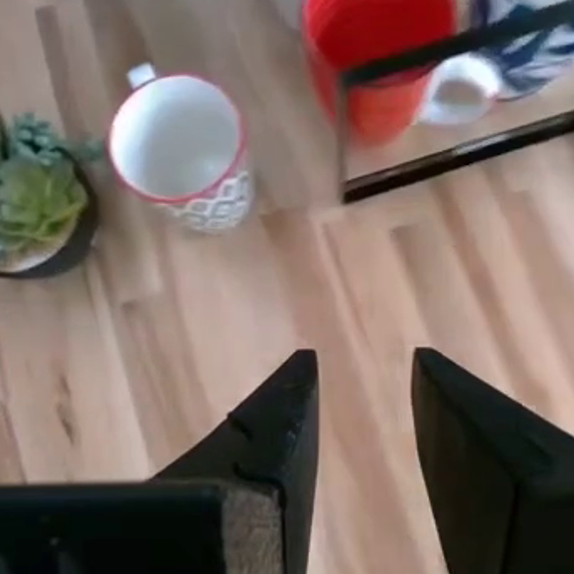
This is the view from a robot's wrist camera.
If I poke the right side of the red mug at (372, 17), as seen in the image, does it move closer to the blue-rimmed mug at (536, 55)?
no

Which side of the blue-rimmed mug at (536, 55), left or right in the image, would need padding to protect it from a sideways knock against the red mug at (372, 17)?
left

